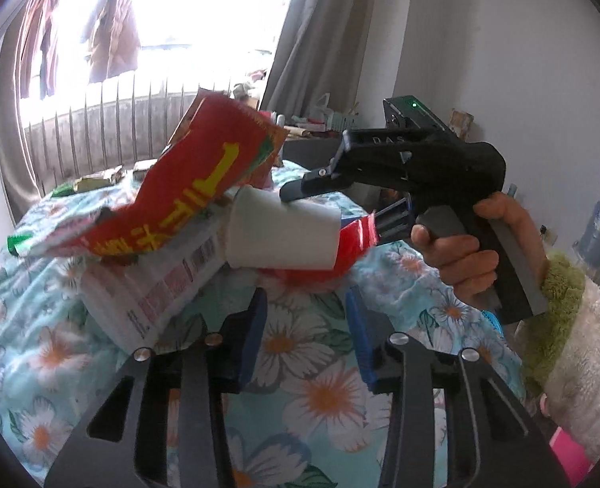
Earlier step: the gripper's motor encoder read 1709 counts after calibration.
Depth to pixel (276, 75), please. Around 1.121 metres
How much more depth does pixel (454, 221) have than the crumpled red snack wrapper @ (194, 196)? Around 0.063 metres
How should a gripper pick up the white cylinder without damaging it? Close on its sides gently, using only enough force to keep it from slipping.
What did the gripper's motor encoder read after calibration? It read 1709 counts.
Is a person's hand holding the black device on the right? Yes, it is.
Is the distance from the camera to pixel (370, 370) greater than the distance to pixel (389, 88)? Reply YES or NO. NO
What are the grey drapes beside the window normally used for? Blocking light and giving privacy
